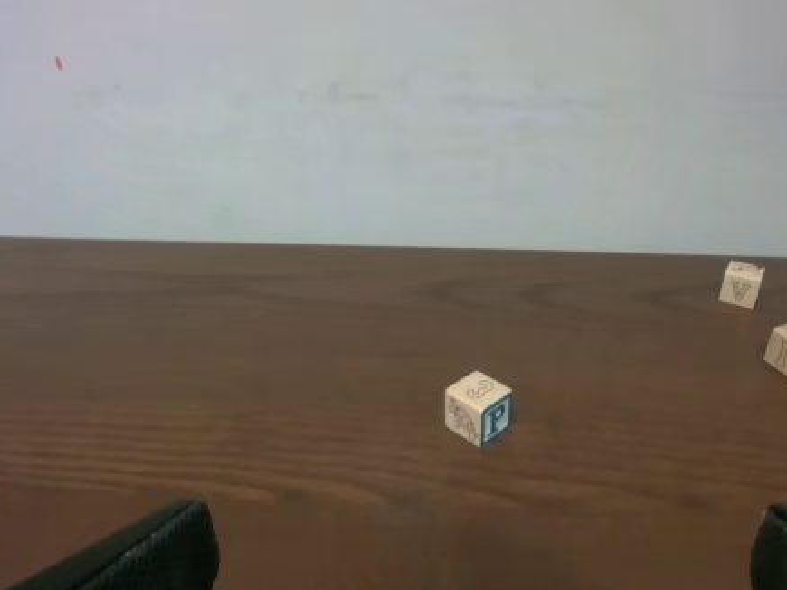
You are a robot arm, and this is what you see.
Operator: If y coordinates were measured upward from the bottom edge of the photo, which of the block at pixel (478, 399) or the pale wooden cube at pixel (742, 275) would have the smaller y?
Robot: The block.
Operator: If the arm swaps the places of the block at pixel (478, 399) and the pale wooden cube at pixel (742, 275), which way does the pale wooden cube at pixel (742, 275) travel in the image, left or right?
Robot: Left.
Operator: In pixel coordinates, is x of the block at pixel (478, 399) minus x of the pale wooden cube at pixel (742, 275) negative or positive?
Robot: Negative.
